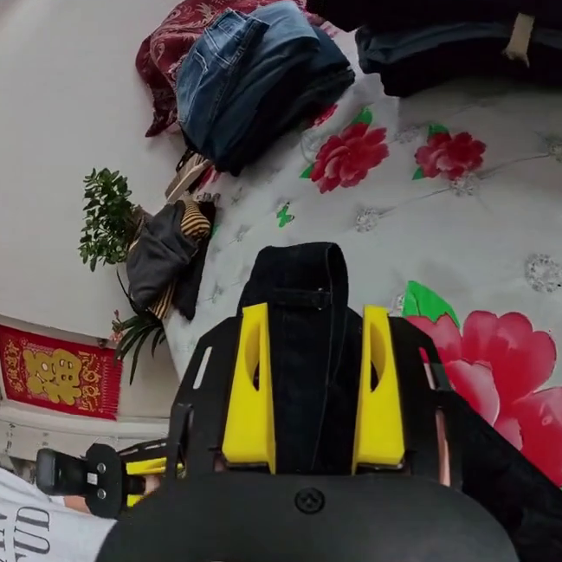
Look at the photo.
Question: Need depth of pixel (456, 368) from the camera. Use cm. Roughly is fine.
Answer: Depth: 16 centimetres.

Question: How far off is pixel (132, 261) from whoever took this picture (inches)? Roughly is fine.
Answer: Looks like 28 inches.

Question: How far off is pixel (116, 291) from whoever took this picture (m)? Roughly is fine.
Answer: 1.38 metres, roughly.

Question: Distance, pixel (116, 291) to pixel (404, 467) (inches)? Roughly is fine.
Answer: I get 68 inches.

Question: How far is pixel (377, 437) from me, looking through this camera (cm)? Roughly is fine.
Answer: Roughly 5 centimetres from the viewpoint.

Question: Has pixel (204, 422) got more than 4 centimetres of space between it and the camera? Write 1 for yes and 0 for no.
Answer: 1

